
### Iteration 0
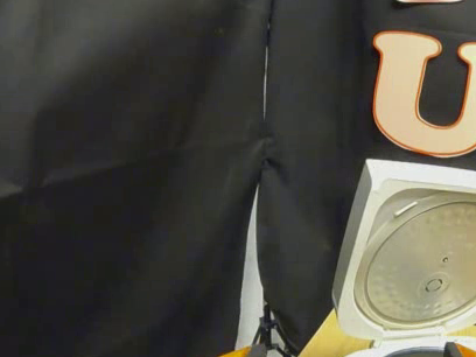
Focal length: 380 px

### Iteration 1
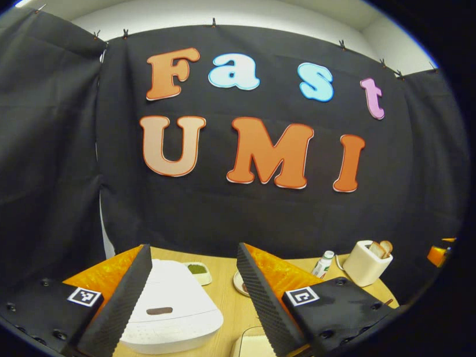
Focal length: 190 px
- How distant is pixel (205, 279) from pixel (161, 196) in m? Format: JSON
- {"answer_m": 0.473}
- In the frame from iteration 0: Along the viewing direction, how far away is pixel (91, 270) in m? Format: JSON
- {"answer_m": 0.577}
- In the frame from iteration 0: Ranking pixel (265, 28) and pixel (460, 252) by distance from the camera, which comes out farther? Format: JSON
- {"answer": "pixel (265, 28)"}
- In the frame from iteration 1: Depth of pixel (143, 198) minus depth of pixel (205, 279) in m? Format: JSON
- {"answer_m": 0.240}
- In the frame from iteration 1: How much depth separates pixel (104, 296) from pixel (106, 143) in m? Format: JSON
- {"answer_m": 0.724}
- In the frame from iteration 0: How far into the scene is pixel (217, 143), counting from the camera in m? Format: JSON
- {"answer_m": 0.836}
